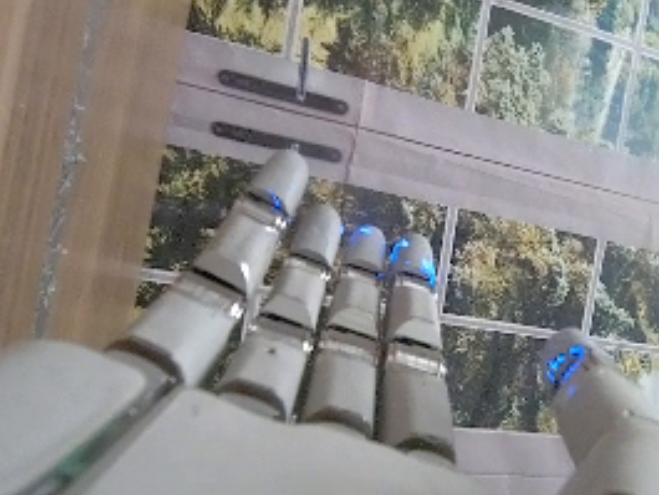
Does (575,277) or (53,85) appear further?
(575,277)

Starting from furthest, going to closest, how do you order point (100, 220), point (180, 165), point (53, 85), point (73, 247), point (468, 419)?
point (468, 419) > point (180, 165) > point (100, 220) > point (73, 247) > point (53, 85)

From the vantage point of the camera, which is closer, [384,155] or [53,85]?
[53,85]

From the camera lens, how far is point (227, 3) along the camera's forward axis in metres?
0.572

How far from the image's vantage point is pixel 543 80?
2.014ft

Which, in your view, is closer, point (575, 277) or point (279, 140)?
point (279, 140)

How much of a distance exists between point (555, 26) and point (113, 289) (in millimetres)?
517

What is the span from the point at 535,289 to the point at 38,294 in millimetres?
500

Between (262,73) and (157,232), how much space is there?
0.174 m

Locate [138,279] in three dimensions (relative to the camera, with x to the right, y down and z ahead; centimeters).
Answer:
(-16.6, 2.9, 53.7)

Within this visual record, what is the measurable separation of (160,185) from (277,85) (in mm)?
142

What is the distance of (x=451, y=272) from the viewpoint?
1.989 ft

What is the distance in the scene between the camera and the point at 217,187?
0.571 metres

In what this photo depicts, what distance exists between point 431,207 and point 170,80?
27.3 centimetres

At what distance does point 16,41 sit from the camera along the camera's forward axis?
22.7 cm

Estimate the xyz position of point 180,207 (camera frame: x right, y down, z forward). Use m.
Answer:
(-0.135, -0.033, 0.567)

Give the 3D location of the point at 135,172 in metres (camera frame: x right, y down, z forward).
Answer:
(-0.139, -0.049, 0.452)

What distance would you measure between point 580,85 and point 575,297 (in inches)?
8.99

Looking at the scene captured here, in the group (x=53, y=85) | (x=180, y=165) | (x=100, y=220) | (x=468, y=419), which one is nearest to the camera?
(x=53, y=85)

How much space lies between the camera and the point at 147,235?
1.847ft

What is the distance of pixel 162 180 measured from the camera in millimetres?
565

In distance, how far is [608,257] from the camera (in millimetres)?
631

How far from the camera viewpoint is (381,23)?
0.591 m
